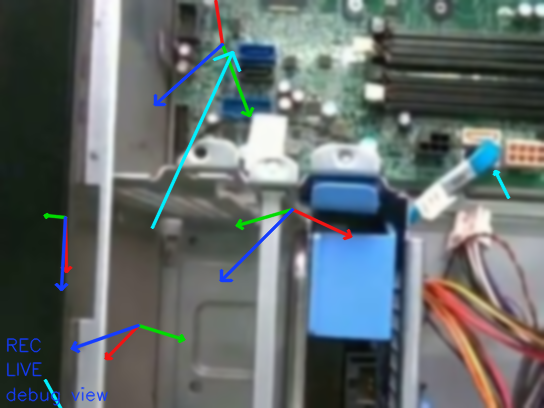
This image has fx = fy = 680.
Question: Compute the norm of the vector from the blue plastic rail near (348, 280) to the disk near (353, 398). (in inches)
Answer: About 1.2 inches.

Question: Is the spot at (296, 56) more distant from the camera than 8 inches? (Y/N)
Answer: Y.

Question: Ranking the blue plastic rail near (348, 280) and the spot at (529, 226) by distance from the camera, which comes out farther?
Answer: The spot at (529, 226).

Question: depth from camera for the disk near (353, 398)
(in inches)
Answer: About 6.7 inches.

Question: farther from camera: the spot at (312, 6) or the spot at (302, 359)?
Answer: The spot at (312, 6).

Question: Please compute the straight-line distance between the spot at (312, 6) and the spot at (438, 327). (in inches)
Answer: About 6.2 inches.

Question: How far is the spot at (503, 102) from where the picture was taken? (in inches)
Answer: About 11.9 inches.

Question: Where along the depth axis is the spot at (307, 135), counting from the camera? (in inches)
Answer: About 12.4 inches.

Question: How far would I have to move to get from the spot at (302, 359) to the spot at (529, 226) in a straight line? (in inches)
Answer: About 7.2 inches.

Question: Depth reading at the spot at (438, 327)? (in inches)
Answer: About 11.2 inches.

